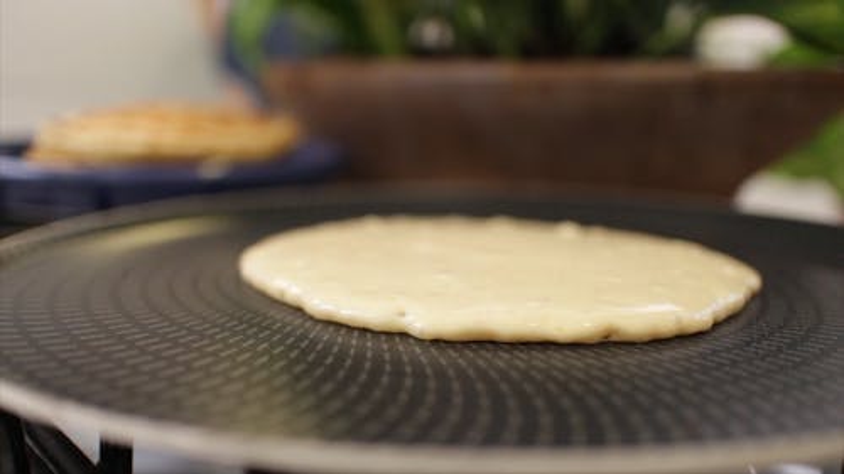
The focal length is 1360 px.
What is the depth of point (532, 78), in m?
0.60
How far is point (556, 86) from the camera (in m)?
0.59
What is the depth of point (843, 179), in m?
0.70
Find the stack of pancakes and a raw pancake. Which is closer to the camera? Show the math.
Stack of pancakes: pixel (162, 137), depth ≈ 59.3 cm
Raw pancake: pixel (498, 277), depth ≈ 43.1 cm
Depths: 43.1 < 59.3
Answer: raw pancake
